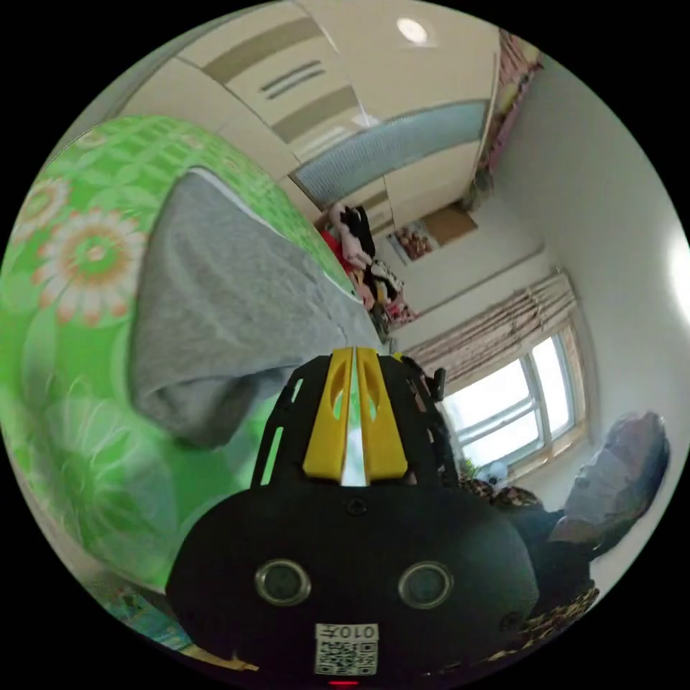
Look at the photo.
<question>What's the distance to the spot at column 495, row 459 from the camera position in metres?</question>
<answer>2.4 meters</answer>
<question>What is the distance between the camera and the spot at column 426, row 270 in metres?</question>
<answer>2.2 meters</answer>
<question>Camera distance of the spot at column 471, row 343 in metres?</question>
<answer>1.9 meters</answer>
